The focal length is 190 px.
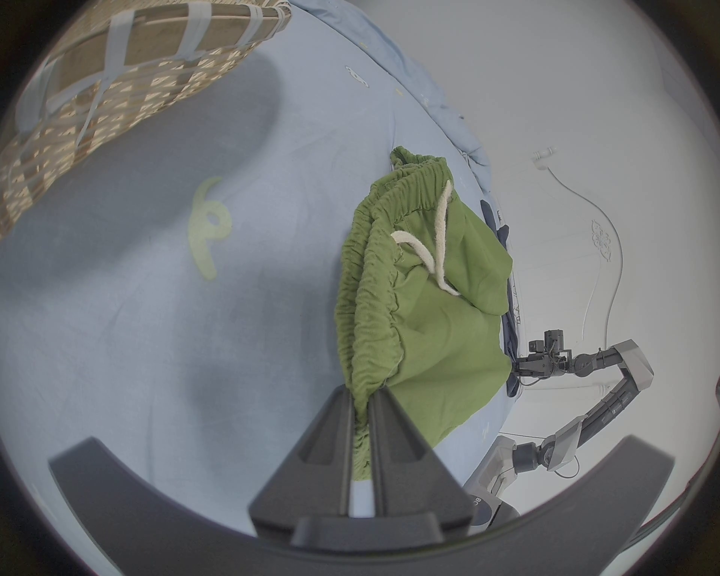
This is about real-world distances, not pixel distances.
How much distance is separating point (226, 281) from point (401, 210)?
0.357 feet

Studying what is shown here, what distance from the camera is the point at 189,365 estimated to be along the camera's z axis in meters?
0.061

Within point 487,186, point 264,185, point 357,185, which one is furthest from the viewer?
point 487,186

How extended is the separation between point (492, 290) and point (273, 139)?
0.830ft

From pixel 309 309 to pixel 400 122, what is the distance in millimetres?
350

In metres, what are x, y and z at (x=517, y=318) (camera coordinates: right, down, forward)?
(0.773, 0.154, 0.796)

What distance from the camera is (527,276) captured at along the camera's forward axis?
32.23 inches

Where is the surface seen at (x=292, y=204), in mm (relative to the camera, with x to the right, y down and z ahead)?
(-42, -51, 110)

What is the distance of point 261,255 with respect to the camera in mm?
93

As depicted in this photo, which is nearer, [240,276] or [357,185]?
[240,276]

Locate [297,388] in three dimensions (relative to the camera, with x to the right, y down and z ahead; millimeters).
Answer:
(-33, 53, 92)

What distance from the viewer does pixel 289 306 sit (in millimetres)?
99

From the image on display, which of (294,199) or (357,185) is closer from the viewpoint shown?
(294,199)

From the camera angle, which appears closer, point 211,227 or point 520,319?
point 211,227

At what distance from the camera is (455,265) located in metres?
0.169

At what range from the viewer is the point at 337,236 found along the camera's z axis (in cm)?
12.9

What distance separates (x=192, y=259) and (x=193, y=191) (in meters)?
0.036

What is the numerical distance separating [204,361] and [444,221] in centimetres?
15.8

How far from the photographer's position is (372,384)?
0.084 metres

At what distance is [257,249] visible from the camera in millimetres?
92

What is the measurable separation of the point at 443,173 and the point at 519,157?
154.2 centimetres

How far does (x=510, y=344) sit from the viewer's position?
0.513 meters

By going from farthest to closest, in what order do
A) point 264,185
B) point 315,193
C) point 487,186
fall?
point 487,186 > point 315,193 > point 264,185
